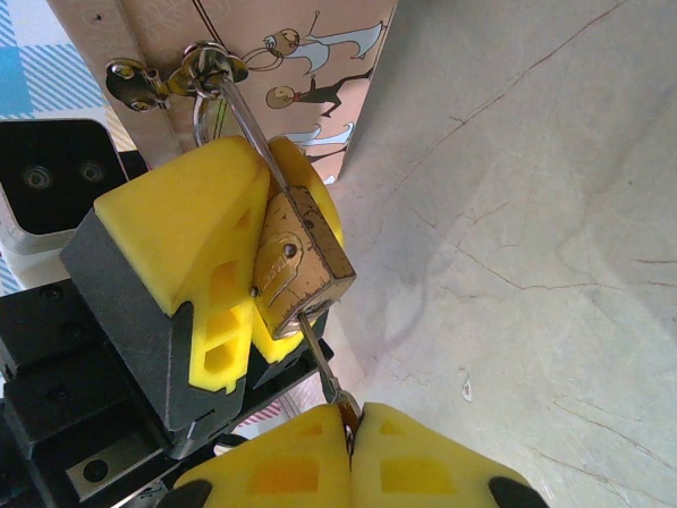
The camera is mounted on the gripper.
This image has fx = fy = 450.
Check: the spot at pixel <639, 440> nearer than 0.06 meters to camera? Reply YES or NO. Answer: NO.
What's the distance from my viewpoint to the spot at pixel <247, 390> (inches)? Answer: 5.7 inches.
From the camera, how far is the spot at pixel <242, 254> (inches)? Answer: 4.1 inches.
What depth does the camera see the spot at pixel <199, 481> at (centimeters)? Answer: 6.3 centimeters.
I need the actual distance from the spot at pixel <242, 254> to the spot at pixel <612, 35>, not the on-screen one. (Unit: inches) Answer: 3.4 inches.
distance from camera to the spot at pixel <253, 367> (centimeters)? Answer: 13.5 centimeters.
